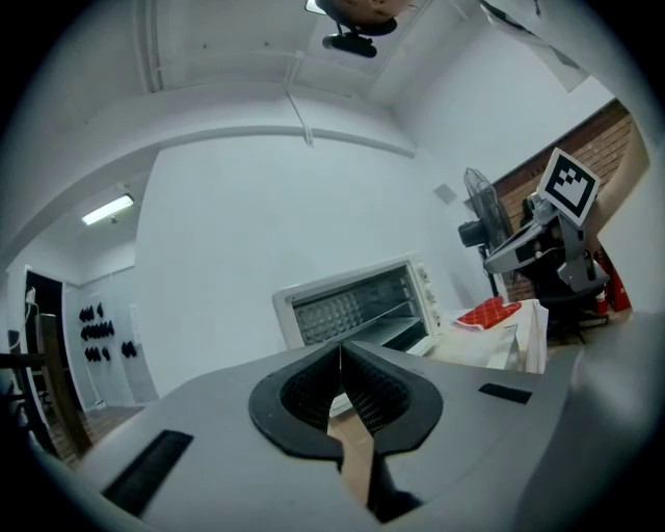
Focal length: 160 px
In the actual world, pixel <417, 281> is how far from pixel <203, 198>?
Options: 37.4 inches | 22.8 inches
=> 37.4 inches
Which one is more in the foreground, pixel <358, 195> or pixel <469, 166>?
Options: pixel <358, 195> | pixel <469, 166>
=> pixel <358, 195>
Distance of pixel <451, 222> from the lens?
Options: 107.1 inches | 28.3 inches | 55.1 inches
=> 55.1 inches
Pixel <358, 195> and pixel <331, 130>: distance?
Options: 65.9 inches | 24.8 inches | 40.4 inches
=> 24.8 inches
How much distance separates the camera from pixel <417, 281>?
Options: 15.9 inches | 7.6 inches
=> 15.9 inches
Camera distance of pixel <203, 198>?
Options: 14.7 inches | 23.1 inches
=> 23.1 inches
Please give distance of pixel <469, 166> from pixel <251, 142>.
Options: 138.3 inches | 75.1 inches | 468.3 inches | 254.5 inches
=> 75.1 inches
